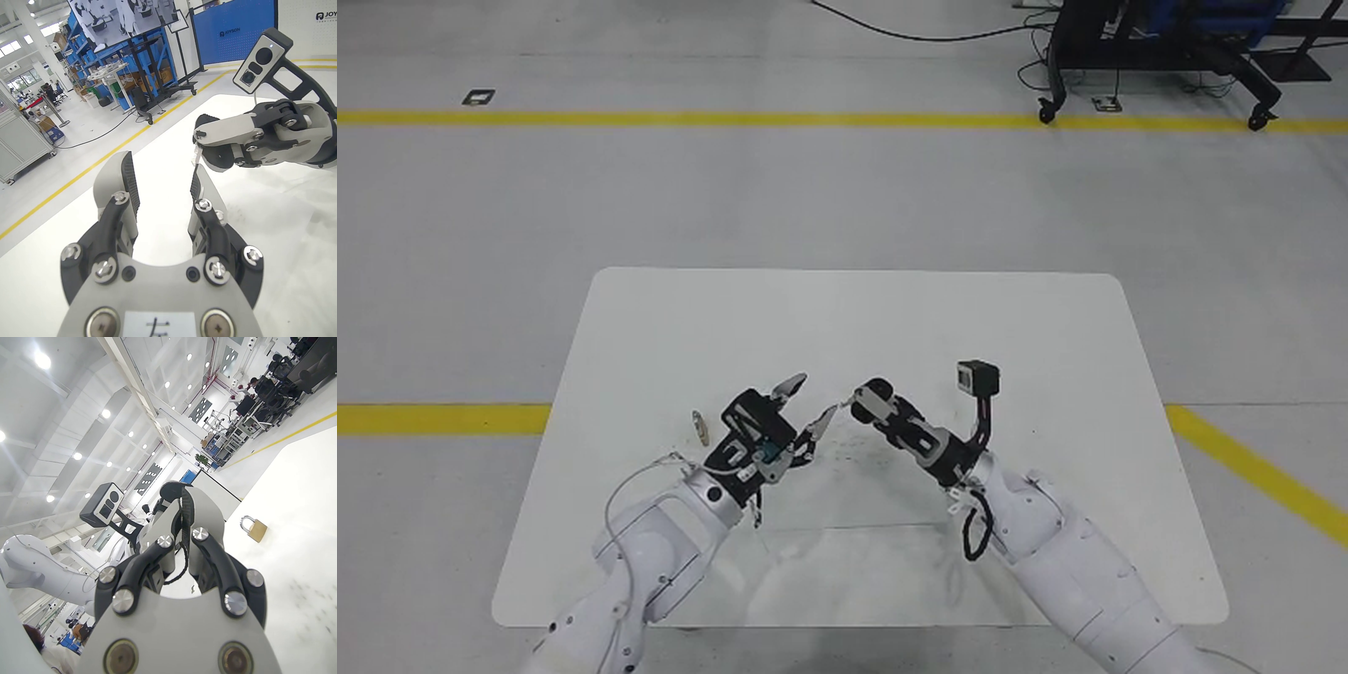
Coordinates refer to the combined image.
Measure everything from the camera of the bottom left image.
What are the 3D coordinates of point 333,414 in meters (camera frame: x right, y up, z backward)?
(2.004, 1.099, -1.555)

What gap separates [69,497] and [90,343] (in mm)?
3869

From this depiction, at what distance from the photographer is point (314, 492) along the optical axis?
28.0 centimetres

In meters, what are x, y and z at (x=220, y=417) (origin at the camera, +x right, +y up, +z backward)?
(2.214, 3.679, -6.048)

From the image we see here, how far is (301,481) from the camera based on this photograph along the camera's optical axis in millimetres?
336

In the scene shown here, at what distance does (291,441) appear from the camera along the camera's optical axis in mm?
2215

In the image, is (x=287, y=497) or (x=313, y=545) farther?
(x=287, y=497)

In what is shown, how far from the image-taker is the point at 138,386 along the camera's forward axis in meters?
3.452

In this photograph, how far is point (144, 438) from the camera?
5.944 m

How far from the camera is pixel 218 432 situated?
228.36 inches

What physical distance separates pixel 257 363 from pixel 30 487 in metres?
8.327

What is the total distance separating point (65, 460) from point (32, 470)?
0.723 metres

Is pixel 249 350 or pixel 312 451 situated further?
pixel 249 350

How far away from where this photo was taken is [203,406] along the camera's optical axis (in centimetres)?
626.7

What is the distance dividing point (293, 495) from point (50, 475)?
4565mm

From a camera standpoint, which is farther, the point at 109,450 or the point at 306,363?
the point at 109,450

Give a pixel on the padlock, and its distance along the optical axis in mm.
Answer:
(255, 529), 350 mm

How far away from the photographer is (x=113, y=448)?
188.12 inches
